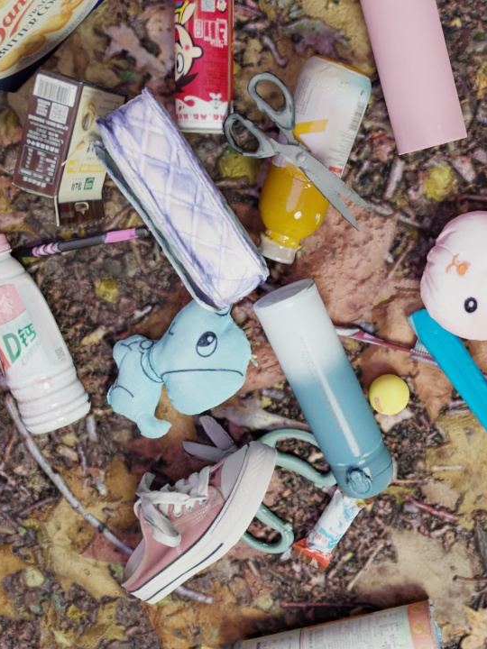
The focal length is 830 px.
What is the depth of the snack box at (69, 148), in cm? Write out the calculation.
Edge pixels: (89, 83), (58, 225)
Physical size across the line of sight ≈ 13.4 cm
Apparent size = √((89 − 58)² + (225 − 83)²) = 145 px
Depth = focal length × physical size / apparent size = 830 × 13.4 / 145 = 76.7 cm
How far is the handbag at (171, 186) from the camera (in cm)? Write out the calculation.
Edge pixels: (115, 110), (243, 298)
Physical size across the line of sight ≈ 20.5 cm
Apparent size = √((243 − 115)² + (298 − 110)²) = 227 px
Depth = focal length × physical size / apparent size = 830 × 20.5 / 227 = 75.0 cm
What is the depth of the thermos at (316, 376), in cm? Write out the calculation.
Edge pixels: (278, 288), (377, 495)
Physical size across the line of sight ≈ 22.3 cm
Apparent size = √((377 − 278)² + (495 − 288)²) = 229 px
Depth = focal length × physical size / apparent size = 830 × 22.3 / 229 = 80.8 cm
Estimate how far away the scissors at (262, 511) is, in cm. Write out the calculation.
Edge pixels: (202, 415), (287, 551)
Physical size across the line of sight ≈ 16.7 cm
Apparent size = √((287 − 202)² + (551 − 415)²) = 160 px
Depth = focal length × physical size / apparent size = 830 × 16.7 / 160 = 86.6 cm
